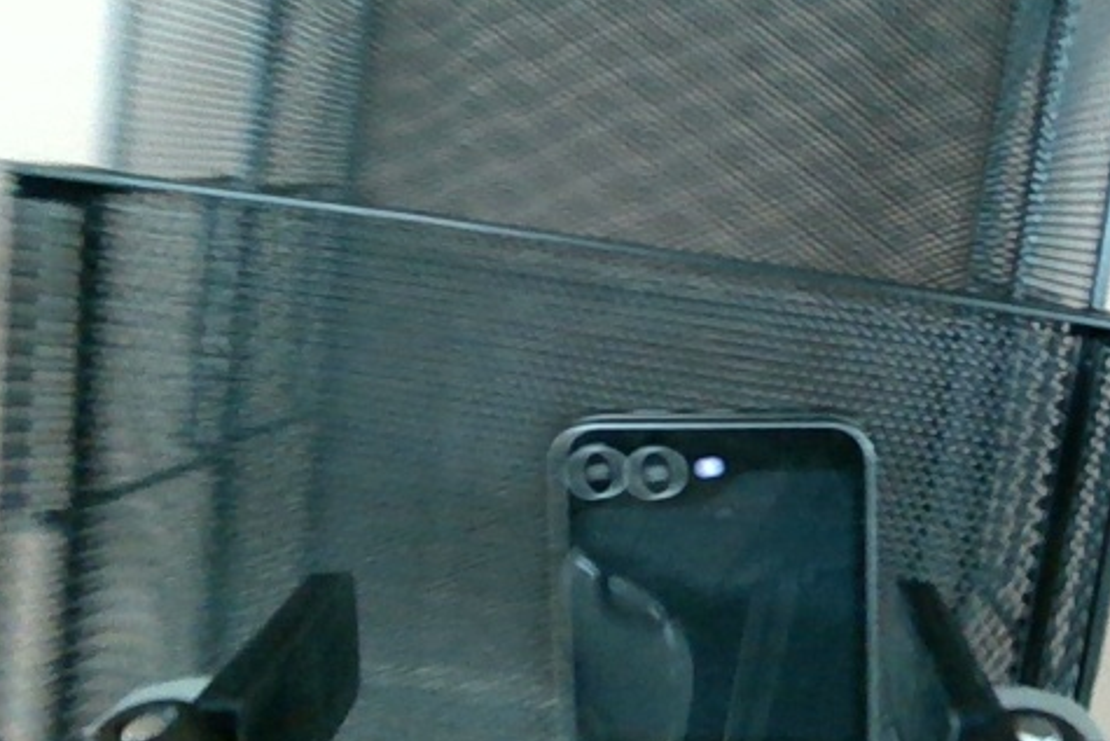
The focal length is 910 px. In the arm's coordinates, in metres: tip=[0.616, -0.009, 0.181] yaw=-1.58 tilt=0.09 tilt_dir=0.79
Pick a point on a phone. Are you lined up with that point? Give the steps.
Phone: pixel (713, 585)
Spot straight below the gripper: (653, 528)
Offset right in the picture ≈ 0.014 m
Offset up in the picture ≈ -0.013 m
Picture right, in the arm's axes = (cos(yaw), sin(yaw)) = (cos(-1.58), sin(-1.58)) = (-0.009, -1.000)
Picture up, in the arm's axes = (-sin(yaw), cos(yaw)) = (1.000, -0.009)
Move = offset right · picture right + offset up · picture up = 0.014 · (-0.009, -1.000) + (-0.013) · (1.000, -0.009) = (-0.013, -0.014) m
New position = tip + move = (0.616, -0.009) + (-0.013, -0.014) = (0.603, -0.023) m
Distance to move = √((-0.013)² + (-0.014)²) = 0.019 m
Lined up (within 0.02 m)? 0.019 < 0.02, so yes
